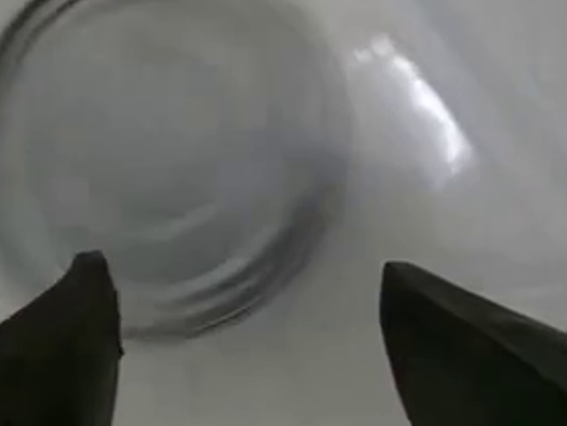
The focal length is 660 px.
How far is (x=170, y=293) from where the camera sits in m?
0.173

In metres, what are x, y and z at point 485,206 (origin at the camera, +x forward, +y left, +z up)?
(0.165, -0.048, 0.002)

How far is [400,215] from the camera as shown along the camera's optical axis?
168mm

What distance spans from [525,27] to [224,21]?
0.075m

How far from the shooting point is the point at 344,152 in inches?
6.67

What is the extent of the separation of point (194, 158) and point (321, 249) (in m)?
0.041

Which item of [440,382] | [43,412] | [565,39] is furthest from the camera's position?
[565,39]

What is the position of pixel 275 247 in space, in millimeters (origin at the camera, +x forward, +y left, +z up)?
(171, 3, -9)

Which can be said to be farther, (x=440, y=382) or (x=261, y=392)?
(x=261, y=392)

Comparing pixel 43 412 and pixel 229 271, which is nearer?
pixel 43 412

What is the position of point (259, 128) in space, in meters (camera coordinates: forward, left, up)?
(0.172, 0.007, 0.022)

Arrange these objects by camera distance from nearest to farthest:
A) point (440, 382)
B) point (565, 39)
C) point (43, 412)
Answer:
point (43, 412), point (440, 382), point (565, 39)

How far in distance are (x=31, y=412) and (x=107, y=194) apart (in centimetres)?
11.8

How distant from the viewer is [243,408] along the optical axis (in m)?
0.170

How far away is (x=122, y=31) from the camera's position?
177mm

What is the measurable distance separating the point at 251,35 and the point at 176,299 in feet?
0.240

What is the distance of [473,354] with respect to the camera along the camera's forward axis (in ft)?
0.269

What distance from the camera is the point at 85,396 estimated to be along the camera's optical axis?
83 mm

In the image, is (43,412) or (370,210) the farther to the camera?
(370,210)

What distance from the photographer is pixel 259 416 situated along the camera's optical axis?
0.170 m

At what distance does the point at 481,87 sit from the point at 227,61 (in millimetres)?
64

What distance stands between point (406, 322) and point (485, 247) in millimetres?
73

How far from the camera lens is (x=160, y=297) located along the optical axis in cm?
17.3
